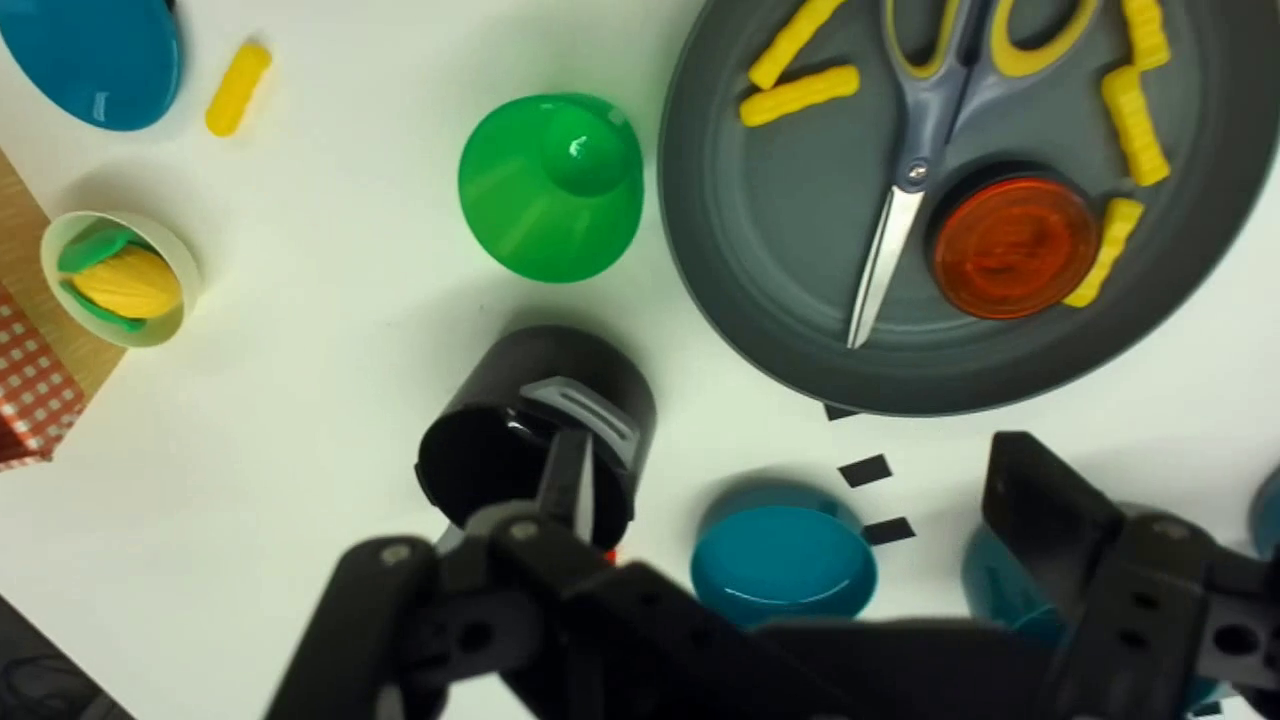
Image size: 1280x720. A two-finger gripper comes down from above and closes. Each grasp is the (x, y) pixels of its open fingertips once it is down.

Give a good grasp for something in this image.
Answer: [[816, 555], [843, 468]]

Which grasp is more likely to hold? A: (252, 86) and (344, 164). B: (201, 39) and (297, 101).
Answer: B

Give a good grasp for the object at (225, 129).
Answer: [[209, 67], [271, 114]]

